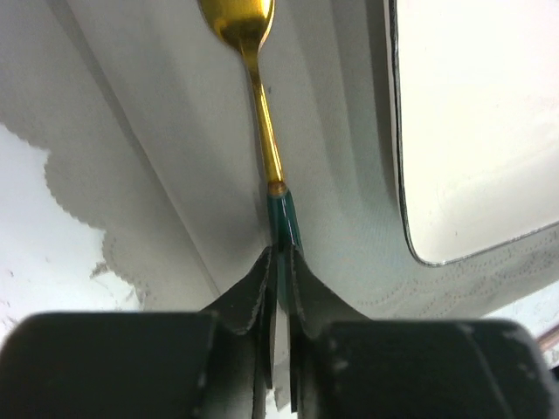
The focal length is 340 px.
How far ahead of your fingertips is the glossy white plate located at (476, 63), counting only the way the gripper faces? Use mm.
about 44 millimeters
need to line the fingers up with the glossy white plate located at (476, 63), which way, left or right?
right
